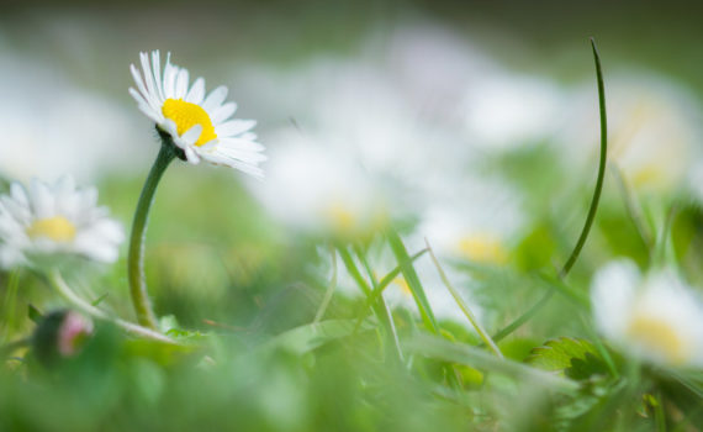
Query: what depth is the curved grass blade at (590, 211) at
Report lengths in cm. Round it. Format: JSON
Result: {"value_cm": 13}
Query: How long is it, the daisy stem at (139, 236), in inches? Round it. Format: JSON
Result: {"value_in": 1}
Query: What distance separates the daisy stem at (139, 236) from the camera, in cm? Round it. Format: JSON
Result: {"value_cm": 13}
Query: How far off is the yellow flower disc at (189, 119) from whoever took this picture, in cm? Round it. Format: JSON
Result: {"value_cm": 13}
